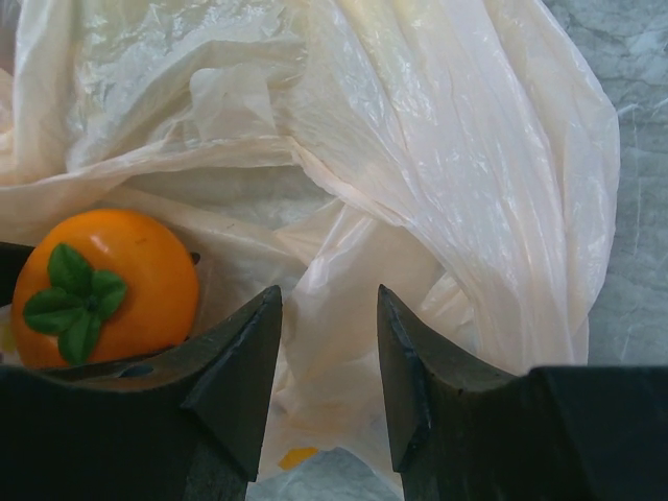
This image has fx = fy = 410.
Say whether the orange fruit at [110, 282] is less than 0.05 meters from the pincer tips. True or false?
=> false
